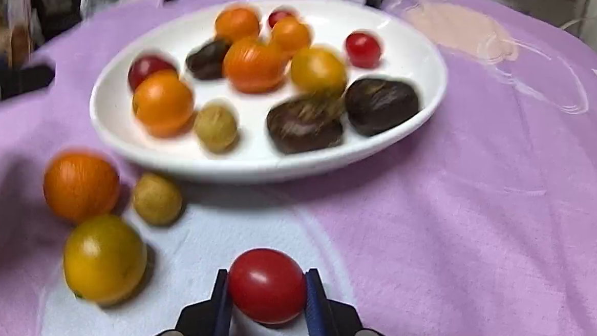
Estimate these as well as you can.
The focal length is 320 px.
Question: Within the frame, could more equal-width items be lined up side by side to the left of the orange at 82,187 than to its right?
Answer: no

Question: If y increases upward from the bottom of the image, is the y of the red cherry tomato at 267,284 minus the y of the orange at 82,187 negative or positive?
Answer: negative

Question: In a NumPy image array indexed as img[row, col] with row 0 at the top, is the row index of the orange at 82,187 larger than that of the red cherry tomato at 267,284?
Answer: no

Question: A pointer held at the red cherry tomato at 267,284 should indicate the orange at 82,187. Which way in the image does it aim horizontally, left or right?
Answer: left

